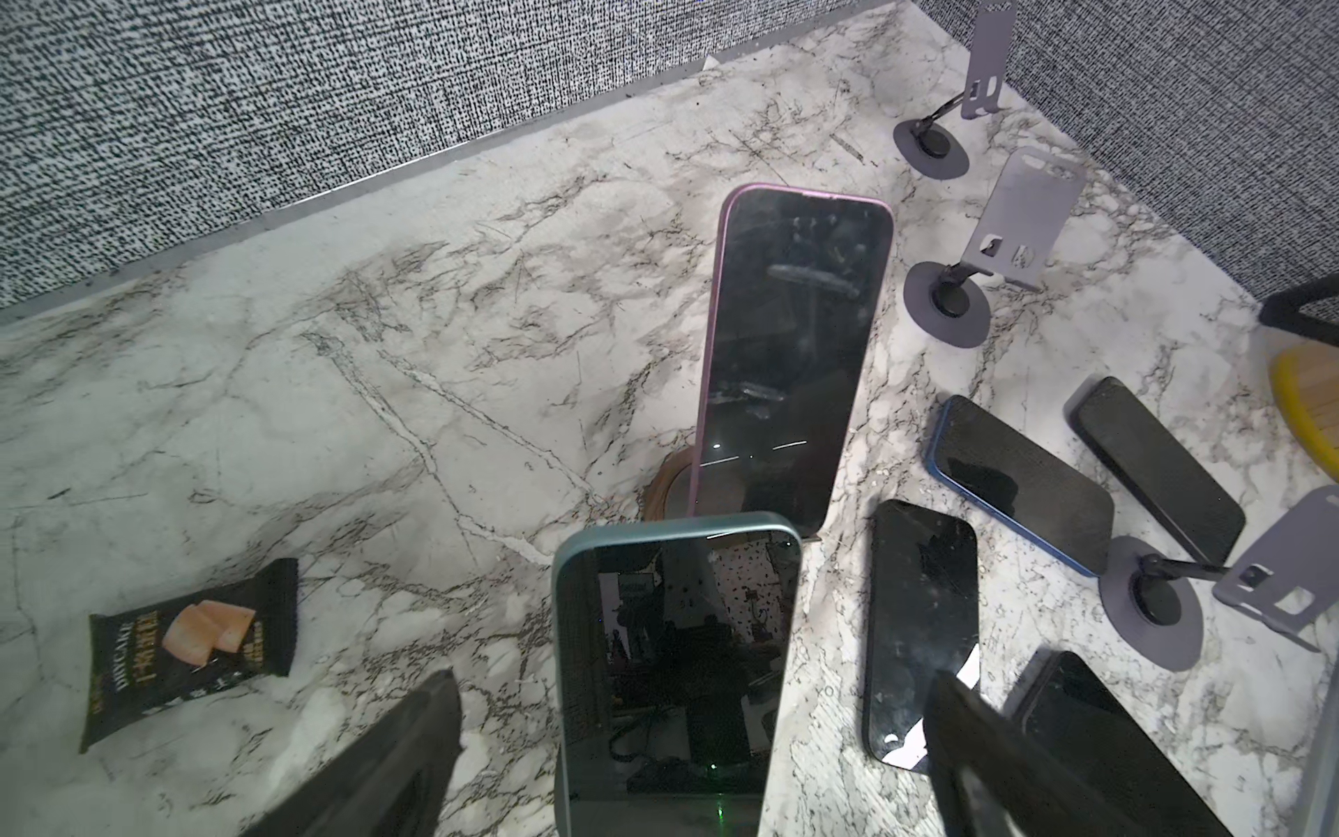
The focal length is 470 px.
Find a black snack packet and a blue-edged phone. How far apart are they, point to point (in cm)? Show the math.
Black snack packet: pixel (178, 649), depth ≈ 20.4 cm
Blue-edged phone: pixel (676, 594), depth ≈ 12.7 cm
Offset across the image ≈ 22.4 cm
Depth offset = 20.4 − 12.7 = 7.7 cm
Distance = √(offset across the image² + depth offset²) = √(22.4² + 7.7²) = 23.7 cm
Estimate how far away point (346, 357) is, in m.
0.287
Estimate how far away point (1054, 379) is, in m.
0.400
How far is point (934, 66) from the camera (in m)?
0.546
